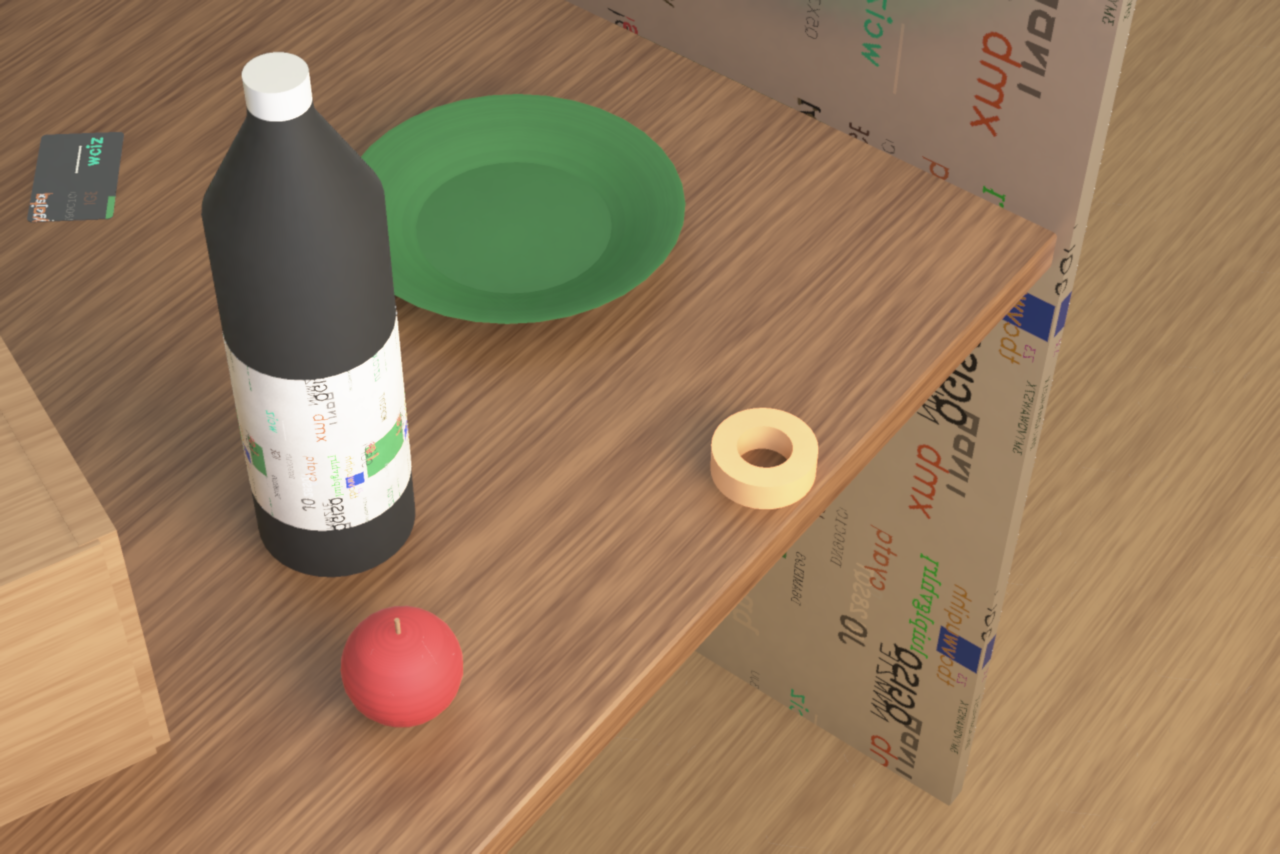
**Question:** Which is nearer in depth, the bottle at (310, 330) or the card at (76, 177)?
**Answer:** The bottle

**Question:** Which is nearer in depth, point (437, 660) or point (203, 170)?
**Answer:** Point (437, 660)

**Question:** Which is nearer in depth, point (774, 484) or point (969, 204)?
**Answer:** Point (774, 484)

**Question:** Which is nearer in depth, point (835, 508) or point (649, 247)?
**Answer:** Point (649, 247)

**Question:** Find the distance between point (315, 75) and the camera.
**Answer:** 1.48 meters

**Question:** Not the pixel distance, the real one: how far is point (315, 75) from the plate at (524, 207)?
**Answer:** 0.20 meters

